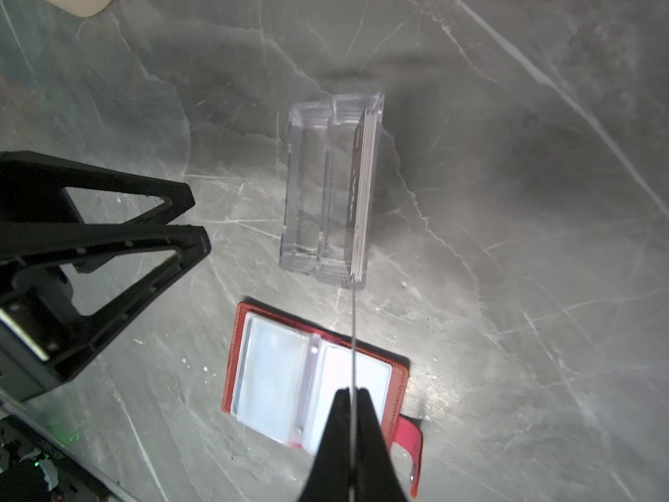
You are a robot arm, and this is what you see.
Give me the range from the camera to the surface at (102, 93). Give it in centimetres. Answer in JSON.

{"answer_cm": 30.8}

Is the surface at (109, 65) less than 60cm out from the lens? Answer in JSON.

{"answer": true}

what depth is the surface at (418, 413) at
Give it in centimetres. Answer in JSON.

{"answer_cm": 21.9}

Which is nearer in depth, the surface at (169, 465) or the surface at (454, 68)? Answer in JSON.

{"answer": "surface at (454, 68)"}

